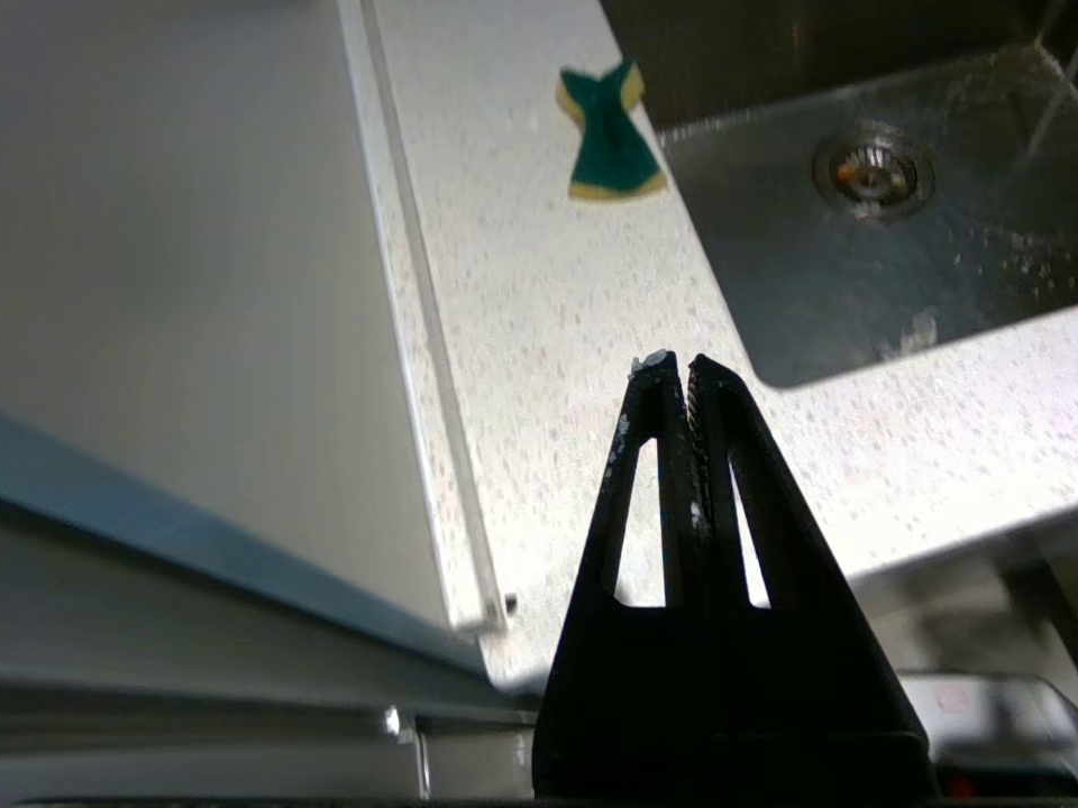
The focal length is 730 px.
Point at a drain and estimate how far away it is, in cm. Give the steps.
Pixel: (873, 172)
Opposite edges: (813, 170), (932, 170)
Apparent size = 932 - 813 = 119 px
Real size ≈ 11.5 cm
Depth = focal length * real size / apparent size = 730 * 11.5 / 119 = 70.5 cm
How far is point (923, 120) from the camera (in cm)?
73.9
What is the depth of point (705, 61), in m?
0.69
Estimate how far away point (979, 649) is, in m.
1.11
